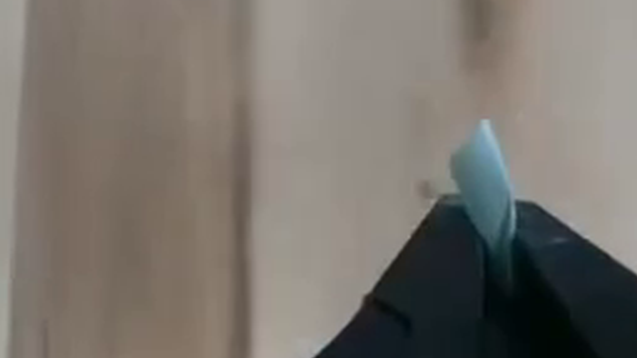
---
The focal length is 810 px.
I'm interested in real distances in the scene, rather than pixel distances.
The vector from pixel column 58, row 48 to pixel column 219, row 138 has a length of 3.3 centimeters.
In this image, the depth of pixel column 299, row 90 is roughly 14.1 centimeters.
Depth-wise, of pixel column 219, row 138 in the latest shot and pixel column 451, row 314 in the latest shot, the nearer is pixel column 451, row 314 in the latest shot.
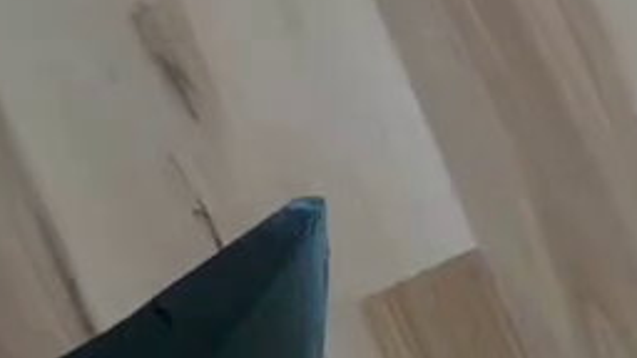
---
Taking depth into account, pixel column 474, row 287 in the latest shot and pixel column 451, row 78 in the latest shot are 5.2 centimeters apart.
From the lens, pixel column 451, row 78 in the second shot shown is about 19.9 centimeters away.
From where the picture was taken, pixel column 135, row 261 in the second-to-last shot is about 14.9 centimeters away.
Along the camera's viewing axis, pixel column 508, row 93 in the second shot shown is 19.9 centimeters out.
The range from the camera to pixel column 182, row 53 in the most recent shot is 19.9 centimeters.
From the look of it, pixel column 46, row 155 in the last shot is 19.7 centimeters from the camera.
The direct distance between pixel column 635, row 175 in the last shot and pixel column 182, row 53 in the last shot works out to 11.7 centimeters.
